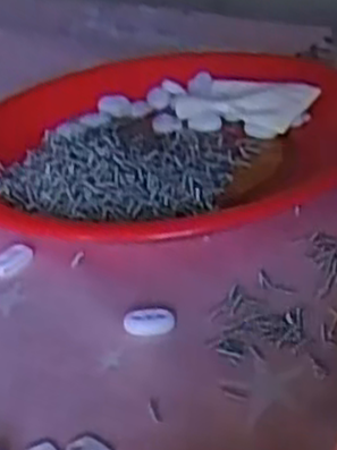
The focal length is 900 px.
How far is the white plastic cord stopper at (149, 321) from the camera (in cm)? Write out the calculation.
Endpoints: (122, 325), (175, 319)
Physical size ~ 2.4 cm
Size in pixels = sqrt((175 - 122)**2 + (325 - 319)**2) = 53 px
Distance from the camera = focal length * physical size / size in pixels = 900 * 2.4 / 53 = 40.8 cm
